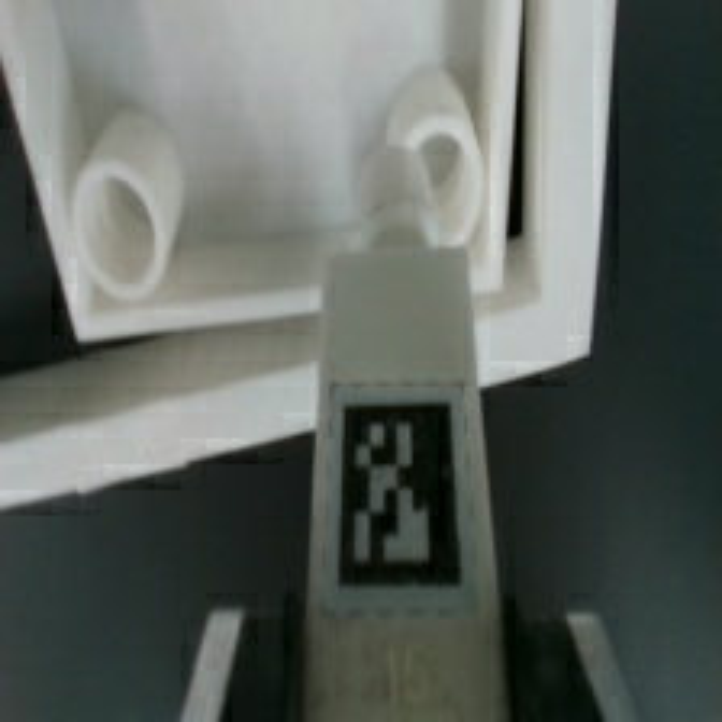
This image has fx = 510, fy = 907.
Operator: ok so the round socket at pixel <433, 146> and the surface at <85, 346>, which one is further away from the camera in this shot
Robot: The surface at <85, 346>
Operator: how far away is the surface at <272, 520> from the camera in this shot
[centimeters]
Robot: Approx. 27.6 cm
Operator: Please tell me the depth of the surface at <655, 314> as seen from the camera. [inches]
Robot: Approx. 9.3 in
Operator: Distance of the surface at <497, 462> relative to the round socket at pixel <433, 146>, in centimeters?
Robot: Approx. 11.2 cm
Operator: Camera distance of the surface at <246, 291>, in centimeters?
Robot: Approx. 19.9 cm
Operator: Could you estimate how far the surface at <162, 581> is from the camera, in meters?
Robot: Approx. 0.291 m
